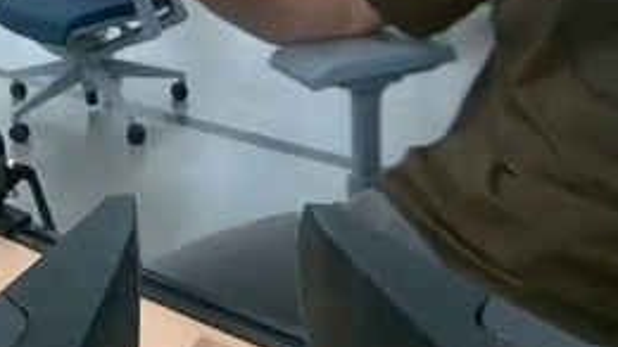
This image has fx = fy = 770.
**Which is closer to the camera if you compare point (34, 179) and point (381, 245)?
a: point (34, 179)
b: point (381, 245)**
b

**Which is nearer to us in this shot, point (590, 93) or point (129, 243)?
a: point (590, 93)
b: point (129, 243)**
b

**What's the distance from my viewpoint to point (336, 307)?
a: 17 centimeters
b: 9 centimeters**
b

**Find out if point (322, 319) is farther than 4 centimeters from the camera
a: Yes
b: No**
a

**Give the depth of point (500, 219) relative to the camera.
a: 59 centimeters
b: 34 centimeters**
a

**What is the true 3D distance from point (336, 307) to point (500, 219)?
a: 22 centimeters
b: 34 centimeters
c: 79 centimeters
d: 52 centimeters**
d

